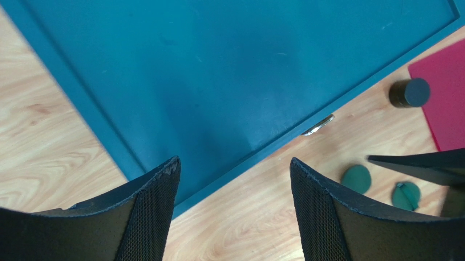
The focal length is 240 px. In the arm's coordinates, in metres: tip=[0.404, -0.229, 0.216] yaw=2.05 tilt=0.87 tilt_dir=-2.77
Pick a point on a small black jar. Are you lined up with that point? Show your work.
Small black jar: pixel (409, 92)
Going straight down, the gripper lands at: (228, 155)
Offset right in the image ≈ 0.285 m
Offset up in the image ≈ 0.080 m
Image right, in the arm's axes = (cos(yaw), sin(yaw)) = (cos(2.05), sin(2.05)) = (-0.461, 0.887)
Image up, in the arm's axes = (-sin(yaw), cos(yaw)) = (-0.887, -0.461)
Move = offset right * image right + offset up * image up = 0.285 * (-0.461, 0.887) + 0.080 * (-0.887, -0.461) = (-0.202, 0.216) m
New position = tip + move = (0.404, -0.229) + (-0.202, 0.216) = (0.202, -0.013) m
Distance to move = sqrt((-0.202)^2 + 0.216^2) = 0.296 m
Lined up (within 0.02 m)? 0.296 >= 0.02, so no
